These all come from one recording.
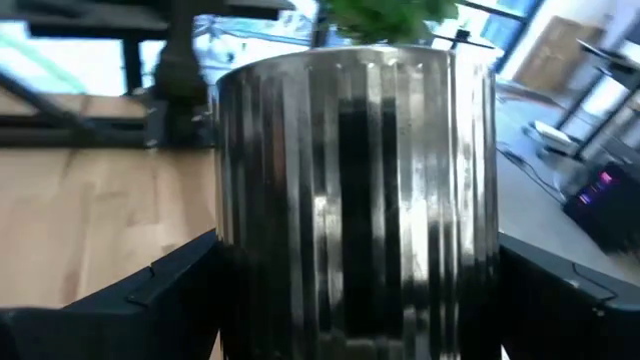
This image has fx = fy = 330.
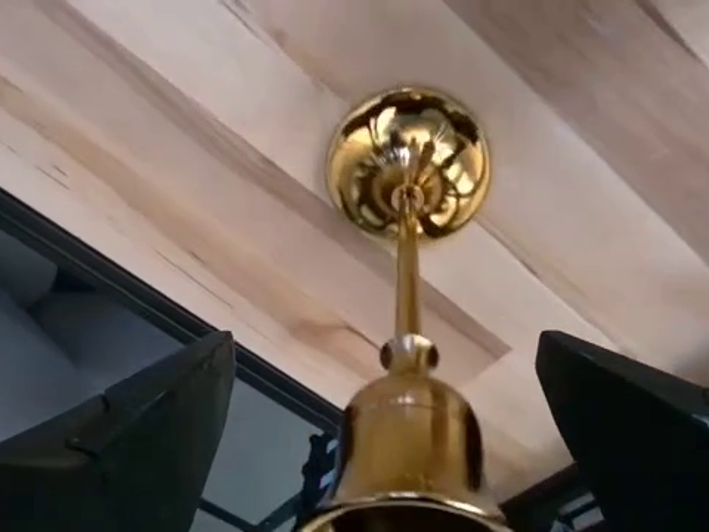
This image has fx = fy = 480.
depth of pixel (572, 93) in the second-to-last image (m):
4.3
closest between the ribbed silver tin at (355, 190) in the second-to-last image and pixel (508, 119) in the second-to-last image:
ribbed silver tin at (355, 190) in the second-to-last image
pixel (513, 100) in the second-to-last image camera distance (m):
4.3
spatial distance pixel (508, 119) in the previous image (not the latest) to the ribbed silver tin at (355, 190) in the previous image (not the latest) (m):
4.3
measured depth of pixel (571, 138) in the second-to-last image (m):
3.3
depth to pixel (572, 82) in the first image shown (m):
4.3
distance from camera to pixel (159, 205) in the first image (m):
0.5
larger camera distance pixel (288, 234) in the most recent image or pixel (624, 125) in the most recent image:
pixel (288, 234) in the most recent image
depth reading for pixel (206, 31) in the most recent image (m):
0.2
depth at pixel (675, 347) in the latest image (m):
0.2
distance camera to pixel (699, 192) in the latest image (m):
0.2
